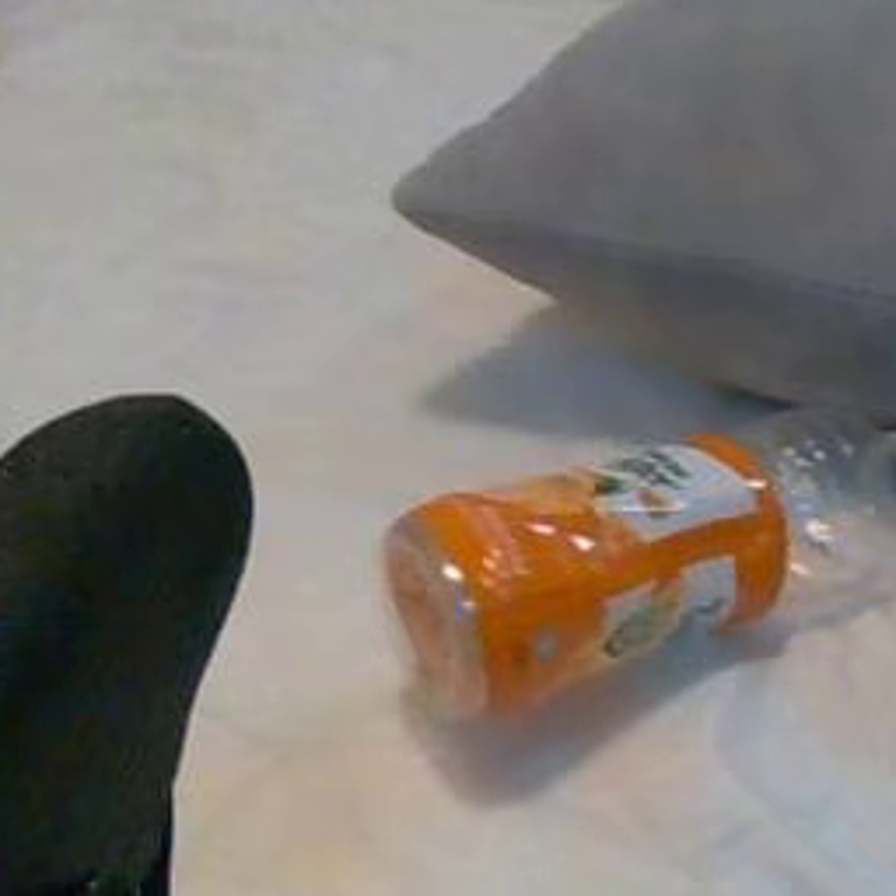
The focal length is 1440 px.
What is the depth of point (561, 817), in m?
0.359
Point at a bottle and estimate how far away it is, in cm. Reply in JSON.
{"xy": [533, 586], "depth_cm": 33.9}
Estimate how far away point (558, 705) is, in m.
0.386
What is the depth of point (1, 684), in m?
0.066
